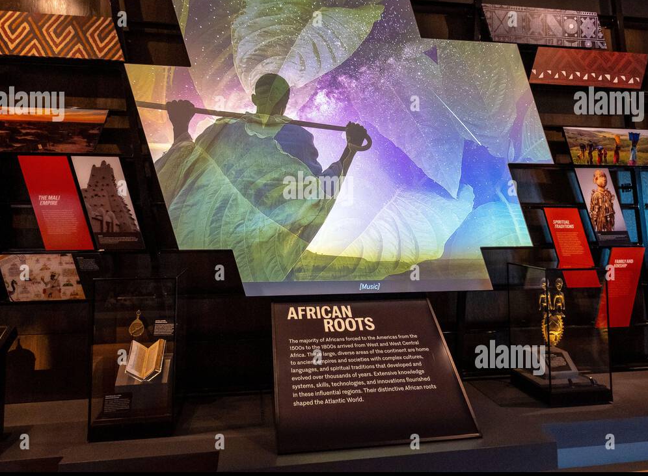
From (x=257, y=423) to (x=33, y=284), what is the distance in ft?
5.32

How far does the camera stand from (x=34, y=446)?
2303 mm

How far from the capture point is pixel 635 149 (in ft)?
11.4

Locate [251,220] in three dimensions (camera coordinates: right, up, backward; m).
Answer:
(-0.47, 0.12, -2.92)

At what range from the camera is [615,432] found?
261cm

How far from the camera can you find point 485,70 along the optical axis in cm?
320

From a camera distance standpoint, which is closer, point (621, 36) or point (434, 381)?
point (434, 381)

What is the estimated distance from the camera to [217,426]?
253cm

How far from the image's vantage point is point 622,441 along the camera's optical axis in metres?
2.62

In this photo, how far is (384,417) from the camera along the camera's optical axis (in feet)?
7.74

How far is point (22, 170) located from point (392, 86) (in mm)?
2414

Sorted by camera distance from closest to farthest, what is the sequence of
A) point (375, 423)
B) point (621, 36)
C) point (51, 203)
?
point (375, 423) → point (51, 203) → point (621, 36)

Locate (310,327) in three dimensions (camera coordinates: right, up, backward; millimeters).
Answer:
(-77, -509, -2615)

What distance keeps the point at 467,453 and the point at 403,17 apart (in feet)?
8.95

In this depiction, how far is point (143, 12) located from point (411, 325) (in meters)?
2.72

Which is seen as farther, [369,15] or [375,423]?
[369,15]

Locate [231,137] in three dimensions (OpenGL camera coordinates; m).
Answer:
(-0.60, 0.65, -2.89)

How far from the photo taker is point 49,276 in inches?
111

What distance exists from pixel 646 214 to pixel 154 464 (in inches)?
155

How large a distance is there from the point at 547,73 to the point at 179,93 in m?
2.65

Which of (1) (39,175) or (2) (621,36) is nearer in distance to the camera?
(1) (39,175)

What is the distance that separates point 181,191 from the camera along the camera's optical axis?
284cm

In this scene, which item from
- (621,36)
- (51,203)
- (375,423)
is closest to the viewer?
(375,423)
